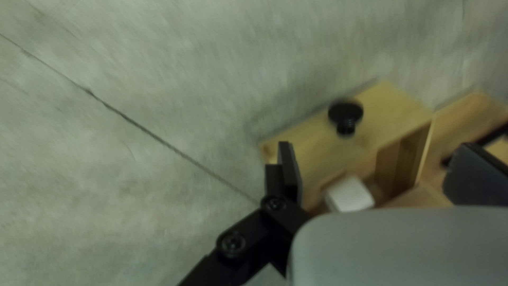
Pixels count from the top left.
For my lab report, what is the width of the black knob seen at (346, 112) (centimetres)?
2.8 cm
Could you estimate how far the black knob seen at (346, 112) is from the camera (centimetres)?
24.9 cm
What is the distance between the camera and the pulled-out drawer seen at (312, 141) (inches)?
10.6 in
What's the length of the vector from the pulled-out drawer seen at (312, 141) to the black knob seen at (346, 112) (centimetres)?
4.1 cm
